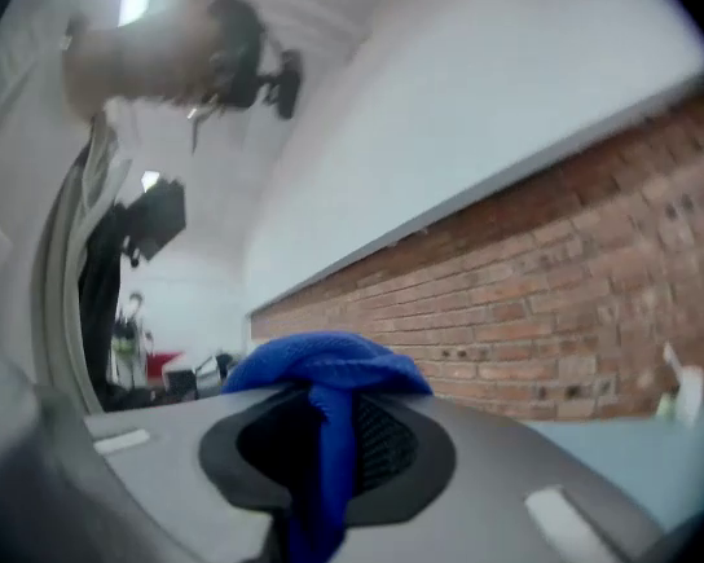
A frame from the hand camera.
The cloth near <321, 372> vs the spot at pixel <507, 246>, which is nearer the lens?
The cloth near <321, 372>

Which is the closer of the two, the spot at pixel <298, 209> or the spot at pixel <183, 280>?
The spot at pixel <298, 209>

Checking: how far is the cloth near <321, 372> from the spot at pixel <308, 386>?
0.010 m

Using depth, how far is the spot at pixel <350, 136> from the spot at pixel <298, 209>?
0.691 m

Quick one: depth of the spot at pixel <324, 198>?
1.118 m

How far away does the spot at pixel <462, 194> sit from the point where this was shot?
0.523 m

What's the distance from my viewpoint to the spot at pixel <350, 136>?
0.937 m

